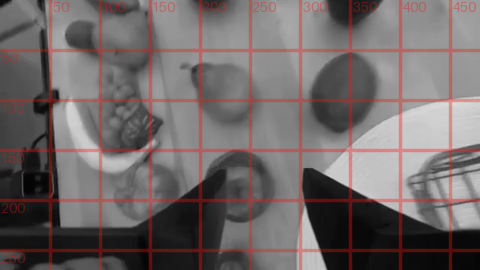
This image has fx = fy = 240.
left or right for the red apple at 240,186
Should be left.
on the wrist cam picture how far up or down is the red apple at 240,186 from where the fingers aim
A correction of 7.7 cm down.
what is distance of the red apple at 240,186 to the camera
Estimated at 24.5 cm.
